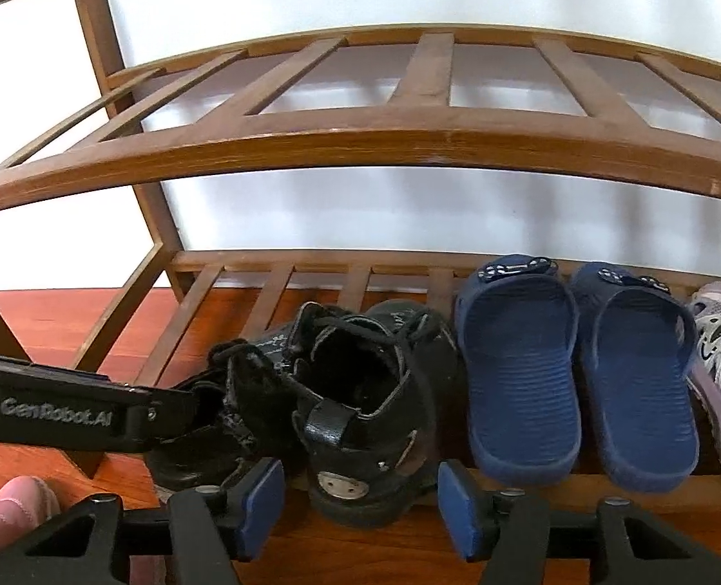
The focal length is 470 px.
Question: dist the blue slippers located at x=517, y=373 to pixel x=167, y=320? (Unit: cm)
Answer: 35.3 cm

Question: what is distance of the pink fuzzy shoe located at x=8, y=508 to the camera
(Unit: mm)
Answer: 254 mm

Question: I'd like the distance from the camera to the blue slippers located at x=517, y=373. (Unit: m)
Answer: 0.279 m

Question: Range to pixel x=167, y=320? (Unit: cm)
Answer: 47.2 cm

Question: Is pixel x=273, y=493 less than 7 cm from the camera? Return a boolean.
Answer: false

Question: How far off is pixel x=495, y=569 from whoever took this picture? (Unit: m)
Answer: 0.061 m

